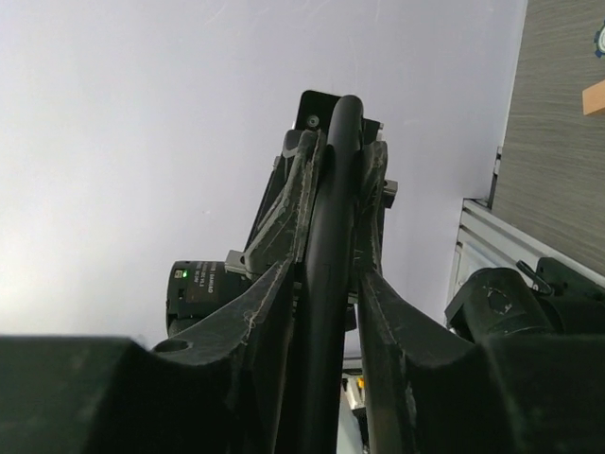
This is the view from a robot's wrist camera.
The segment joining the dark remote seen at x=337, y=161 and the point at x=216, y=92 has a length of 45.9 cm.
When the dark remote seen at x=337, y=161 and the point at x=604, y=36 are compared by distance to the camera, the closer is the dark remote seen at x=337, y=161.
From the look of it, the point at x=216, y=92 is 55.9 cm from the camera.
